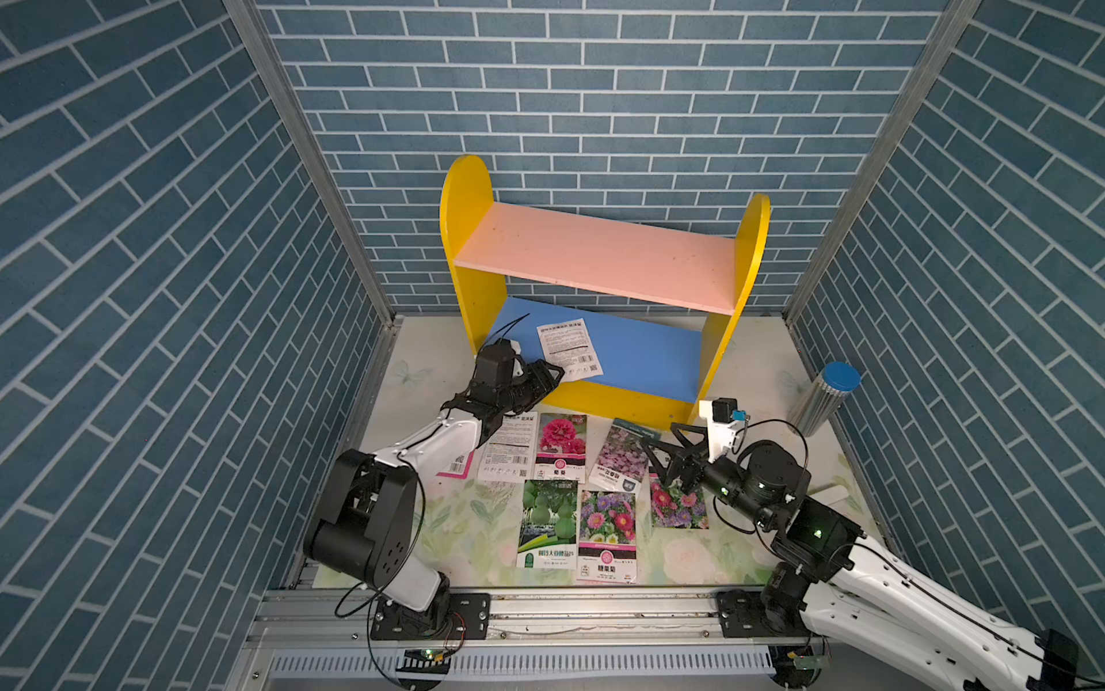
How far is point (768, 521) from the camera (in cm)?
57.3
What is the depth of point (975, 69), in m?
0.703
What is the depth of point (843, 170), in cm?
94.4
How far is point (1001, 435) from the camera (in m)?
0.660
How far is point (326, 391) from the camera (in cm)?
97.2
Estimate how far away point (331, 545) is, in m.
0.453
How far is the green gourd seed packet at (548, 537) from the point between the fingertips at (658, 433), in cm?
32.6
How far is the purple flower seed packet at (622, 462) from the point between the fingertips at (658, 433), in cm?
26.0
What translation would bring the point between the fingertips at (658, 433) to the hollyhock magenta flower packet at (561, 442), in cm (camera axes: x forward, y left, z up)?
27.3, 16.7, -7.3
